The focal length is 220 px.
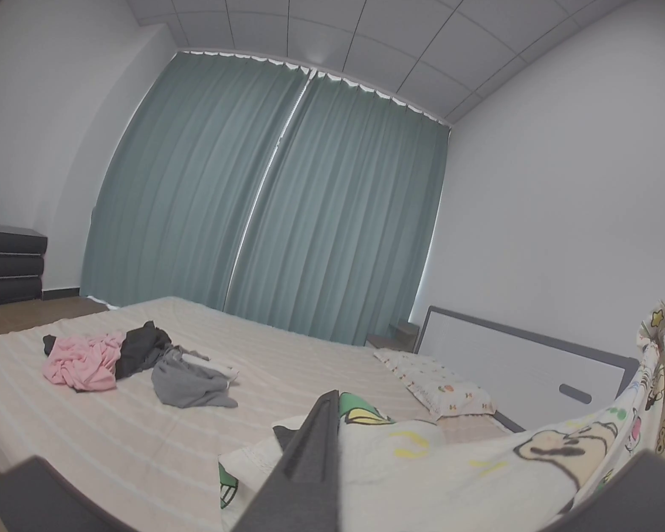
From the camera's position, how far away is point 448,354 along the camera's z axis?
1280mm

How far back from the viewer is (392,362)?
4.028ft

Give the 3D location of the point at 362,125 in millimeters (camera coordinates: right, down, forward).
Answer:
(279, -1378, 1945)

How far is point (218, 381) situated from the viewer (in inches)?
21.67

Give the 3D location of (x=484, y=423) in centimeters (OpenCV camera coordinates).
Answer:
(67.8, 69.0, 69.9)

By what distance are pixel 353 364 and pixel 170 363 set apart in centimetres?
94.0

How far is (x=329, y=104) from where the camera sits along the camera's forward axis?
1898mm

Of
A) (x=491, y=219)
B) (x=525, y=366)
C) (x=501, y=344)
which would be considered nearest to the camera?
(x=525, y=366)

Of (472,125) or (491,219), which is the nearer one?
(491,219)

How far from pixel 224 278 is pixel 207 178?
88.6cm

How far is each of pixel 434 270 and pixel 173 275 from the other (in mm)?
2271

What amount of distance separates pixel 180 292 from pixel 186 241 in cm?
42.8

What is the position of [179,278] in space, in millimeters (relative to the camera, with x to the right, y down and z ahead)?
(-1293, 89, 1639)

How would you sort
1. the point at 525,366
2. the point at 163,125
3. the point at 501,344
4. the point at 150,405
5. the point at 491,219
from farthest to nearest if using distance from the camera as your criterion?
the point at 163,125
the point at 491,219
the point at 501,344
the point at 525,366
the point at 150,405

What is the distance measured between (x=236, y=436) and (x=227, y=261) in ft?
4.944

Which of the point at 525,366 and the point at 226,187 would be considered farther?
the point at 226,187

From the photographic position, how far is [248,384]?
684 millimetres

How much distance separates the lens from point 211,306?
5.486 ft

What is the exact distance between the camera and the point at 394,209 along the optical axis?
1974mm

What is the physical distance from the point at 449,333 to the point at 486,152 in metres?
1.486

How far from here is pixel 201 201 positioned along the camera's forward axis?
168.5cm

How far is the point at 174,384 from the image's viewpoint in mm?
448

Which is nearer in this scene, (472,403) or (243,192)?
(472,403)
